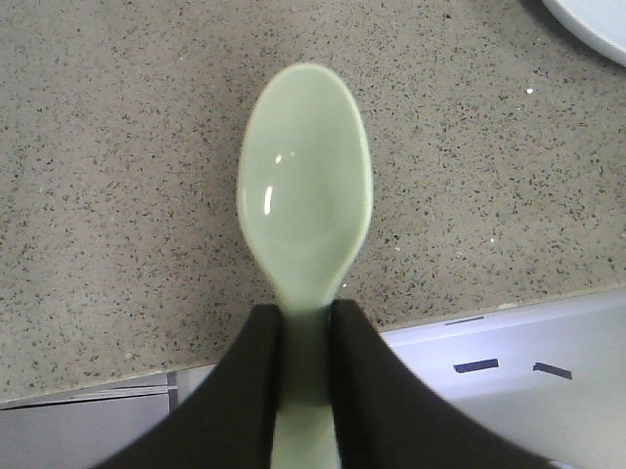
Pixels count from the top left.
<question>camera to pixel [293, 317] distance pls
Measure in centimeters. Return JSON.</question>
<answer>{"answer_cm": 11.3}</answer>
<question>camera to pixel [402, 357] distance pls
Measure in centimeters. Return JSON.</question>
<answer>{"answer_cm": 106.5}</answer>
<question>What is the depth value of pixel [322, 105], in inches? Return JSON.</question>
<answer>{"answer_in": 5.1}</answer>
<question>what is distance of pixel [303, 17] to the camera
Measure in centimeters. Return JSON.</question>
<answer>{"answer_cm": 31.9}</answer>
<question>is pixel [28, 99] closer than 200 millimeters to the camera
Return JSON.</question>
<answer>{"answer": false}</answer>
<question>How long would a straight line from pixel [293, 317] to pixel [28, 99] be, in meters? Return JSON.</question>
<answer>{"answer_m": 0.275}</answer>
